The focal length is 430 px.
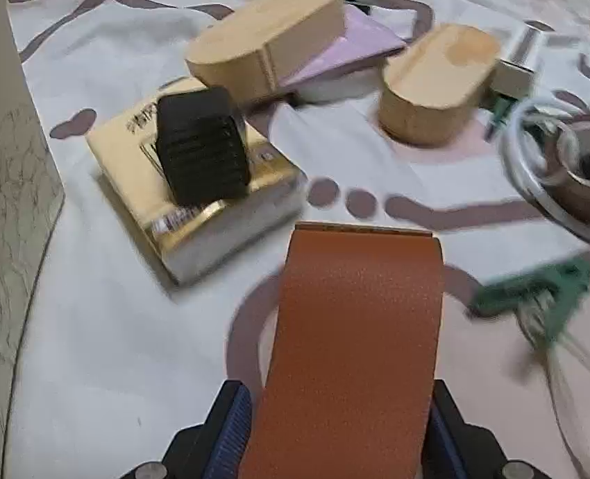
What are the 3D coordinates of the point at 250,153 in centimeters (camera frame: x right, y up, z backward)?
(-1.5, 2.9, -14.0)

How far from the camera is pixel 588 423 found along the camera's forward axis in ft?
0.34

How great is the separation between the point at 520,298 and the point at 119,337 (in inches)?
5.24

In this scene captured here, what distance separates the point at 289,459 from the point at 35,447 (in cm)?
8.5

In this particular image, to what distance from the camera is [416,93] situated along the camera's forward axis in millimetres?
166

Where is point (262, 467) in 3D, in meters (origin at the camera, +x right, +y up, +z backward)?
(-0.009, -0.055, -0.093)

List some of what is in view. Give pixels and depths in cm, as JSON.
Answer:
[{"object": "patterned bedsheet", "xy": [166, 364], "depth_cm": 12.3}, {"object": "black ribbed block", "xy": [202, 145], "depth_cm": 12.1}, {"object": "orange leather strap", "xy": [359, 364], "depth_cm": 9.5}, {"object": "yellow packet", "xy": [135, 163], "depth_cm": 14.0}]

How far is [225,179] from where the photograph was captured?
127mm

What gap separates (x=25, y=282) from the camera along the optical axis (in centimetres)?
13.0

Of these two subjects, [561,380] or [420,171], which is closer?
[561,380]

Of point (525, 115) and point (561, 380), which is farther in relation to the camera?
point (525, 115)

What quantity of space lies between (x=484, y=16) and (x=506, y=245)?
178mm

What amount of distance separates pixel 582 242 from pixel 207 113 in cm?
14.7

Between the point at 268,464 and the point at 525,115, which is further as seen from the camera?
the point at 525,115

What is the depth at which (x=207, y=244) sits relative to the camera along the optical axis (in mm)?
133

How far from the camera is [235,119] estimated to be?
0.413 feet

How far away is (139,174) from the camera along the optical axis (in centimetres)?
13.8

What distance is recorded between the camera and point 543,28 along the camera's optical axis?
22.7 cm
